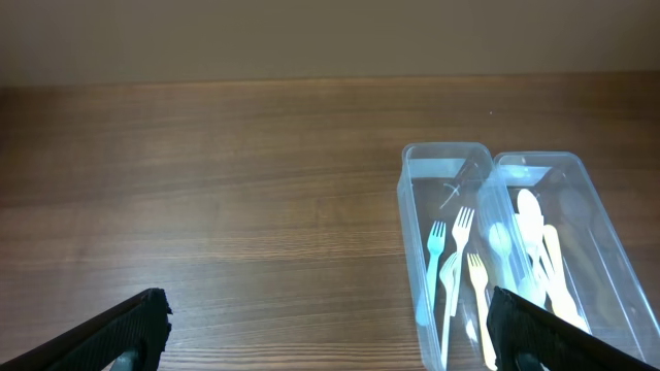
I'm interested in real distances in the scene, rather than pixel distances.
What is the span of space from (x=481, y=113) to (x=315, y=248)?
1.415 feet

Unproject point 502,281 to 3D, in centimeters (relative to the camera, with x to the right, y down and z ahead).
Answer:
(25.8, 14.3, 49.9)

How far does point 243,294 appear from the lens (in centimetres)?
49.0

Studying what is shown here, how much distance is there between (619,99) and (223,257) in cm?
84.5

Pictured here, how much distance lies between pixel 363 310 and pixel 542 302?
0.850 ft

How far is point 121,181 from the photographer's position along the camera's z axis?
57.9 cm

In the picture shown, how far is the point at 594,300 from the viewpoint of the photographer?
0.471 meters

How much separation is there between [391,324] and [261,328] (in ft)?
0.602

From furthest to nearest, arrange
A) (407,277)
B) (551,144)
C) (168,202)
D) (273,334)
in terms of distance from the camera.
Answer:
1. (551,144)
2. (168,202)
3. (407,277)
4. (273,334)

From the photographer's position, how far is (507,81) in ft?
2.348

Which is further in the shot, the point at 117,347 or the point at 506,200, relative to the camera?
the point at 506,200

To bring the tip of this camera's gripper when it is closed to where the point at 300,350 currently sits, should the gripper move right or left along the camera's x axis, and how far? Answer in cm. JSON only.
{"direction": "left", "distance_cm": 4.0}

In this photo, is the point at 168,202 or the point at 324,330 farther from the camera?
the point at 168,202

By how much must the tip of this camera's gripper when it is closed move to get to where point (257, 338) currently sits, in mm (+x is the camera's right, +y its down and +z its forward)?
(-101, 177, 367)

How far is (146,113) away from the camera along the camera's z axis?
657mm

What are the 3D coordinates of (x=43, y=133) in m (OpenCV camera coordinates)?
(-0.544, -0.100, 0.628)

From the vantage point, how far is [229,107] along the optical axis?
0.666 m

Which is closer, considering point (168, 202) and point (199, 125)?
point (168, 202)

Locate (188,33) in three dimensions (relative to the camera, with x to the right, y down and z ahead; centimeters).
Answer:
(-25.9, -27.7, 60.3)

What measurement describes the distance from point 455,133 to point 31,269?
2.440ft

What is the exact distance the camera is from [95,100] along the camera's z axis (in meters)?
0.671

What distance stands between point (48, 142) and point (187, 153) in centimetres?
26.3

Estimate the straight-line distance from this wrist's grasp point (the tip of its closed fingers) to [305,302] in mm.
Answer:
415

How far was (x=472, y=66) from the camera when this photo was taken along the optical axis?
70.4 cm

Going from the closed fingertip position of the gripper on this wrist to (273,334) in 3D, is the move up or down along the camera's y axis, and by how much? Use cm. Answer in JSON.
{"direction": "down", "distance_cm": 17.3}

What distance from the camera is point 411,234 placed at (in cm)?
50.4

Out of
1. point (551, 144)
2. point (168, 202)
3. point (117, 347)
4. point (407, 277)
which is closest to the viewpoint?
point (117, 347)
